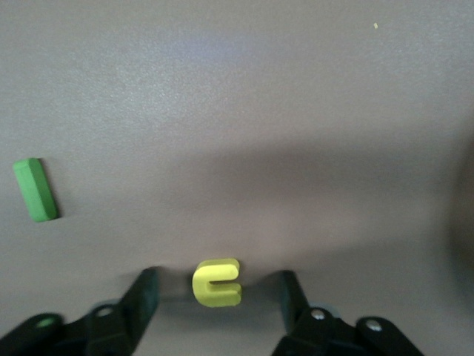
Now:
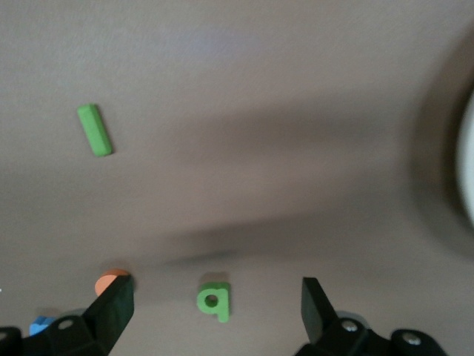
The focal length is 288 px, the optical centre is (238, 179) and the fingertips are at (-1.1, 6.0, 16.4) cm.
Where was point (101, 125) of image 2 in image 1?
[44, 183]
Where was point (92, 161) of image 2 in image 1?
[31, 227]
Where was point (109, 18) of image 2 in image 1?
[70, 52]
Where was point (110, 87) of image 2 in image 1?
[58, 137]
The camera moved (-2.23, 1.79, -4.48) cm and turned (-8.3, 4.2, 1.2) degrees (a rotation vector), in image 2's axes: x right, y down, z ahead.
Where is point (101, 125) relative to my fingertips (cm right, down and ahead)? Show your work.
Same point in image 1: (44, 183)
Lens distortion: small
Without the rotation = (44, 183) rotated by (8.3, -4.2, -1.2) degrees = (10, 145)
Shift in x = 10 - 101 = -91 px
Pixels from centre = 10 - 238 = -228 px
Depth = (focal length * move right - pixels from centre * move ahead) / shift = (288 * (-2.23) - (-228) * (-4.48)) / (-91) = (-642.24 - 1021.44) / (-91) = -1663.68 / (-91) = 18.3 cm
Right of the camera = (x - centre x) * depth / focal length = (101 - 238) * 18.3 / 288 = -8.7 cm
Down from the camera = (y - centre y) * depth / focal length = (125 - 179) * 18.3 / 288 = -3.4 cm
From the fingertips = (right, down, depth) - fingertips = (-8.7, -3.4, 18.3) - (-1.1, 6.0, 16.4) = (-7.6, -9.4, 1.9) cm
If I closed now, would that point be between the fingertips? no
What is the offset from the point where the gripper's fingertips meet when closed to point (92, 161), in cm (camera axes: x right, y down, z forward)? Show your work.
Same point in image 1: (31, 227)
Lens distortion: small
Without the rotation = (31, 227) rotated by (8.3, -4.2, -1.2) degrees = (1, 191)
Shift in x = 1 - 92 = -91 px
Pixels from centre = 1 - 238 = -237 px
Depth = (focal length * move right - pixels from centre * move ahead) / shift = (288 * (-2.23) - (-237) * (-4.48)) / (-91) = (-642.24 - 1061.76) / (-91) = -1704 / (-91) = 18.7 cm
Right of the camera = (x - centre x) * depth / focal length = (92 - 238) * 18.7 / 288 = -9.5 cm
Down from the camera = (y - centre y) * depth / focal length = (161 - 179) * 18.7 / 288 = -1.2 cm
From the fingertips = (right, down, depth) - fingertips = (-9.5, -1.2, 18.7) - (-1.1, 6.0, 16.4) = (-8.4, -7.2, 2.3) cm
If I closed now, would that point be between the fingertips? no
